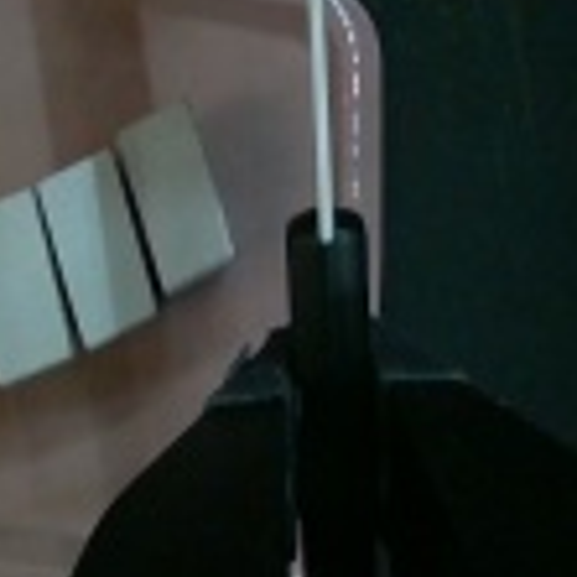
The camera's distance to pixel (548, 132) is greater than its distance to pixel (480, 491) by 17.5 cm.
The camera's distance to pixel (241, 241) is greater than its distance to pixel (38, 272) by 4.4 cm.
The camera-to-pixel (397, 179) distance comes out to 25.7 cm.
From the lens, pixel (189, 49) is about 24.9 cm away.
